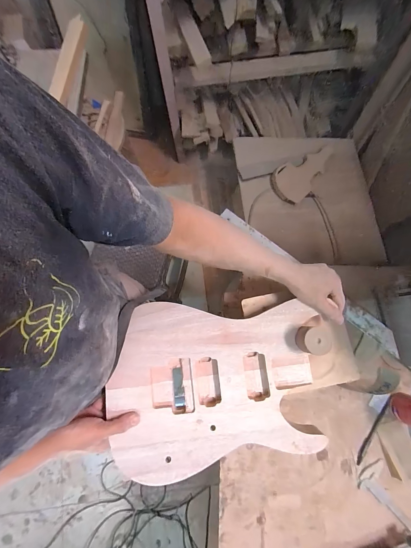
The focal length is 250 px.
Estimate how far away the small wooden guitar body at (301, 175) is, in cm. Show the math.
Endpoints: (270, 182), (332, 153)
Actual size ≈ 31.4 cm
Size in the image = √((332 - 270)² + (182 - 153)²) = 68 px
Depth = focal length × actual size / size in the image = 250 × 31.4 / 68 = 115.4 cm
